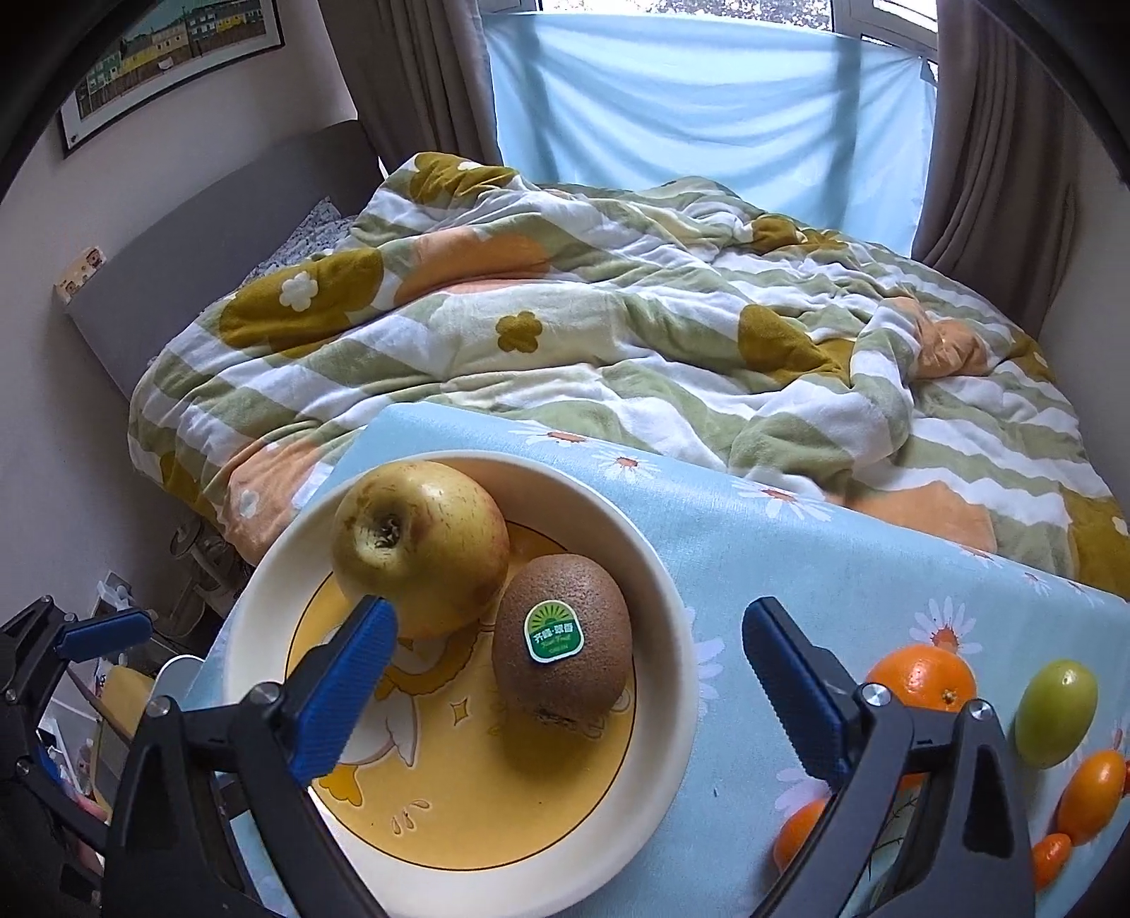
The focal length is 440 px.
### Of the two, the rumpled flowered quilt near 636,340 and the white duck-print plate near 679,636, which one is farther back? Tell me briefly.
It would be the rumpled flowered quilt.

### Report the depth value at the brown kiwi near 562,640. Give it in centimeters. Roughly is fine. Tell me briefly.
Around 13 centimetres.

### How wide is the brown kiwi near 562,640 from the gripper's point of view? Give it in centimeters. Roughly is fine. Tell me briefly.
About 5 centimetres across.

### Find the distance between the yellow-green apple near 421,544 and the camera. Give it in centimeters. Roughly is fine. Tell me briefly.
Roughly 14 centimetres.

